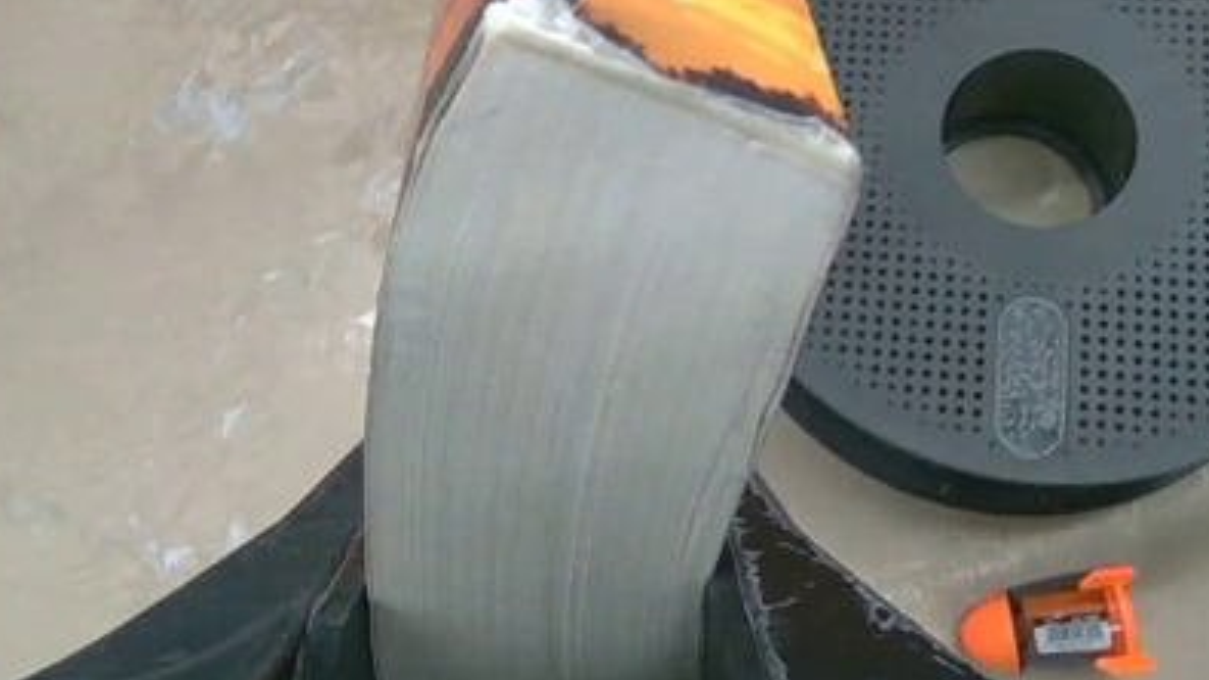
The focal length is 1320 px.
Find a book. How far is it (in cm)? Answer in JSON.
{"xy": [632, 179], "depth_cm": 8.4}
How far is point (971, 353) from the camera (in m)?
0.360
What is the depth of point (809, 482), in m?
0.419
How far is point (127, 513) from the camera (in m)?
0.441
